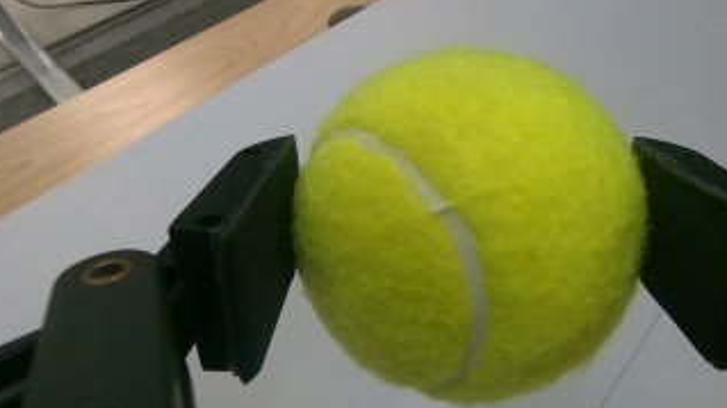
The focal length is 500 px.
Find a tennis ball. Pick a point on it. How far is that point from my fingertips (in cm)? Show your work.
Where the fingertips would meet: pixel (452, 192), depth ≈ 10.8 cm
Tennis ball: pixel (468, 201), depth ≈ 7.9 cm
Ahead = object depth - fingertip depth = 7.9 - 10.8 = -2.9 cm
Right of the fingertips ≈ 0.1 cm
Down from the fingertips ≈ 0.3 cm
Straight-line distance = sqrt(ahead^2 + right^2 + down^2) = sqrt((-2.9)^2 + 0.1^2 + 0.3^2) = 2.9 cm
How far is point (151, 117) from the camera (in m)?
0.35
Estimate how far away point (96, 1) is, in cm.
163.7
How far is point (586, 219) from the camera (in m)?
0.08
